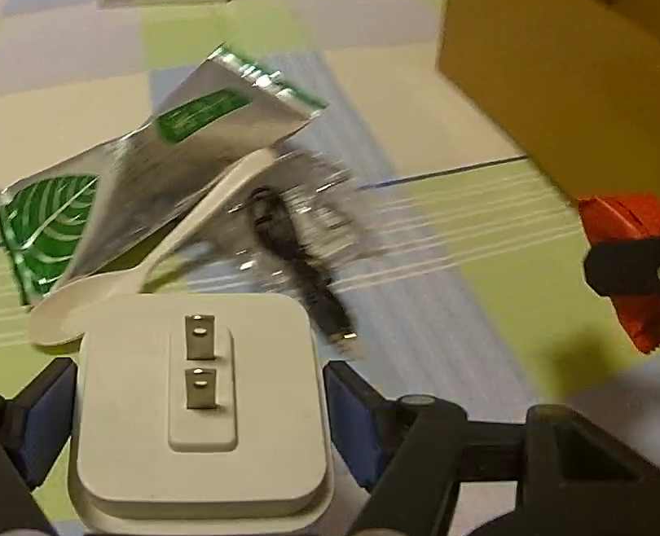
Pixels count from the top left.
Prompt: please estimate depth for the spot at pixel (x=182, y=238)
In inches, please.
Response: 11.5 inches

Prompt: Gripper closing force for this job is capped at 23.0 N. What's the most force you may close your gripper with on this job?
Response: I may close my gripper with at most 23.0 N.

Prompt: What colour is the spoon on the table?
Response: The spoon is white.

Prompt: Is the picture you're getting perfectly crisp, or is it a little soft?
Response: It's a little soft, with fine details slightly blurred.

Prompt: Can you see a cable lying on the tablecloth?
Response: Yes, a black one.

